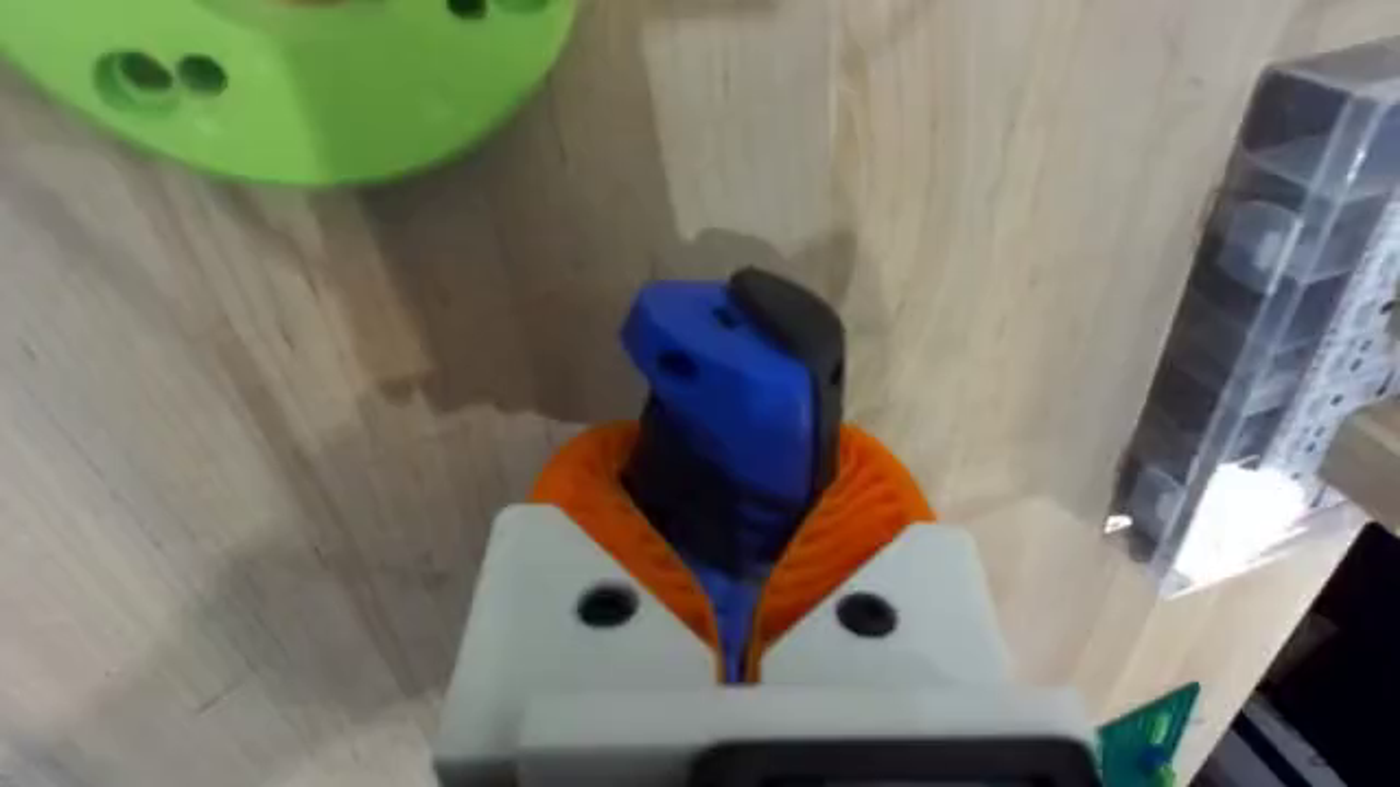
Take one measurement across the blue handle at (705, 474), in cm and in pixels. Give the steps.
True span ~ 4.6 cm
Edge pixels: (622, 474), (834, 474)
Apparent span = 834 - 622 = 212 px
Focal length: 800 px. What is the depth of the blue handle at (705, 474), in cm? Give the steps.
Distance from the camera = focal length * true span / apparent span = 800 * 4.6 / 212 = 17.4 cm
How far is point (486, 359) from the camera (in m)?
0.19
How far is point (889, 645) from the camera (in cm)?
13.2
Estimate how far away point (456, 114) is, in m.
0.14
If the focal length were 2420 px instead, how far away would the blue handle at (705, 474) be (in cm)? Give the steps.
Distance from the camera = focal length * true span / apparent span = 2420 * 4.6 / 212 = 52.5 cm
